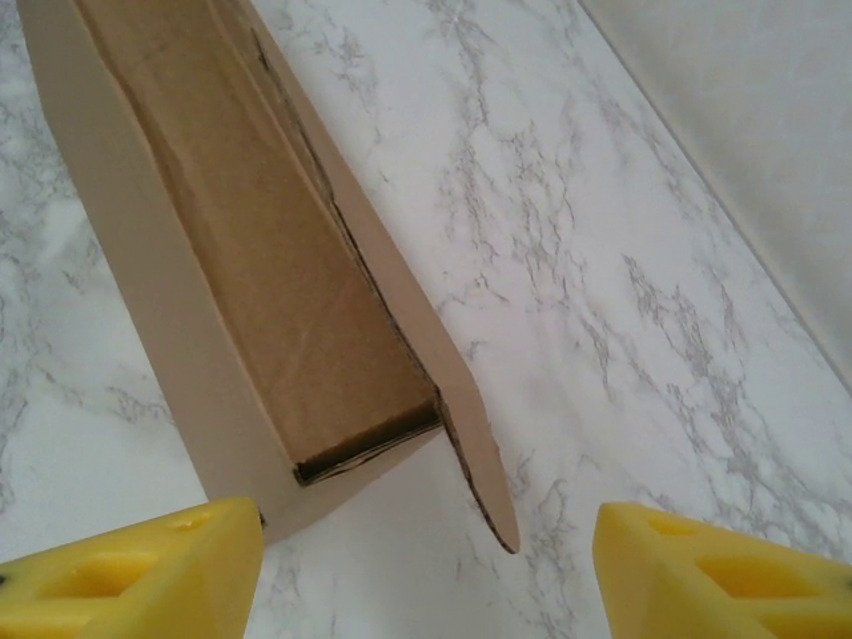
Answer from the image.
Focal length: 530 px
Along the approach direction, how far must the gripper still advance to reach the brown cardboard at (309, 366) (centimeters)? About 4.1 cm.
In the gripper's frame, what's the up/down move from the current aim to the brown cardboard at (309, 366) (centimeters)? Up by 0.9 cm.
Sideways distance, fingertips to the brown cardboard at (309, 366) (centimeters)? Left by 2.9 cm.
